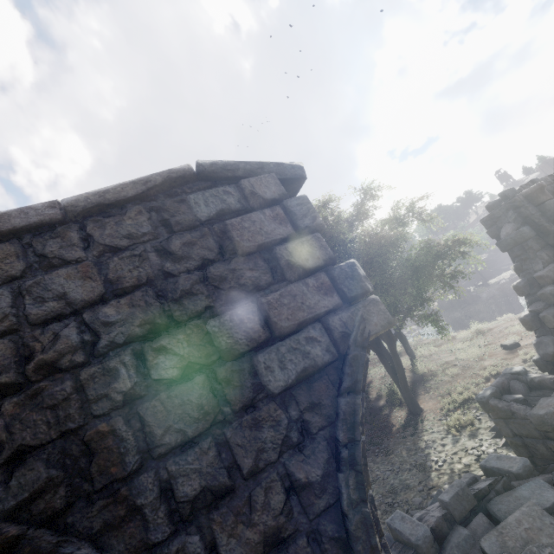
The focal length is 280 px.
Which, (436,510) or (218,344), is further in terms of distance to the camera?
(436,510)

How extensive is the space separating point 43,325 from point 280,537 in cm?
222

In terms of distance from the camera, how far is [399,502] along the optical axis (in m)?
7.49

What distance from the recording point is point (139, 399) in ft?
6.50

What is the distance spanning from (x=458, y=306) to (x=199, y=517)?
57.1 m

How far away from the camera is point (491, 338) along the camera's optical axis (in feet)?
51.2

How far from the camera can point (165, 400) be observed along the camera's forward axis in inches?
79.1

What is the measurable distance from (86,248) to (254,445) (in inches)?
82.9

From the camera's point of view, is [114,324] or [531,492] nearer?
[114,324]

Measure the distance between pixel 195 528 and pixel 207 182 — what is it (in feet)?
9.32

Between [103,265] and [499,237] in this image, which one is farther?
[499,237]

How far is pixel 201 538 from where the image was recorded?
5.68 feet

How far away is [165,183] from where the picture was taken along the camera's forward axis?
9.04 ft

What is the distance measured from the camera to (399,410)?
12602 millimetres

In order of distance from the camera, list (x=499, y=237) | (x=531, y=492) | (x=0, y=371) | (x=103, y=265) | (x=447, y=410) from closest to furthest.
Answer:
(x=0, y=371) → (x=103, y=265) → (x=531, y=492) → (x=499, y=237) → (x=447, y=410)

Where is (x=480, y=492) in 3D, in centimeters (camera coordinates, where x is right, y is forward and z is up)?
(360, 489, -379)

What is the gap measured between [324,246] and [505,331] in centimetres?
1747

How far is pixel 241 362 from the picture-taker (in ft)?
7.28

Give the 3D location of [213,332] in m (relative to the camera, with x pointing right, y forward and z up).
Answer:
(-0.51, 2.21, -0.45)

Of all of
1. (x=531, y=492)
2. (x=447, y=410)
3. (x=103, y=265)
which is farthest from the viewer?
(x=447, y=410)

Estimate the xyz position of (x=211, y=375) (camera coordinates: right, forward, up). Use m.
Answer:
(-0.50, 2.14, -0.76)

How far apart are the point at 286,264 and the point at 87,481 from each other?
2.09 m

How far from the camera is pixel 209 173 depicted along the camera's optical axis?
9.53 ft
